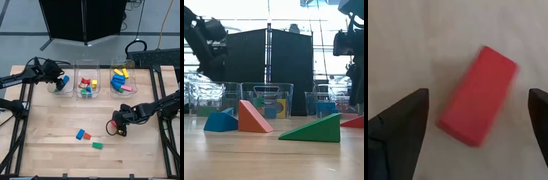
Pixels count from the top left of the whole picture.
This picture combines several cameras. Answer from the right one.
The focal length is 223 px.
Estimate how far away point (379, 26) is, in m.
0.155
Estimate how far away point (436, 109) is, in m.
0.148
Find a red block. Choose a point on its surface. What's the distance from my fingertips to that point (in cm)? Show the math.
Where the fingertips would meet: pixel (479, 95), depth ~ 10.9 cm
Red block: pixel (478, 95), depth ~ 13.4 cm
Forward = object depth - fingertip depth = 13.4 - 10.9 = 2.5 cm
Right of the fingertips ~ 0.2 cm
Down from the fingertips ~ 0.4 cm
Total distance = sqrt(forward**2 + right**2 + down**2) = sqrt(2.5**2 + 0.2**2 + 0.4**2) = 2.5 cm
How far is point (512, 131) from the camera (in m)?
0.145
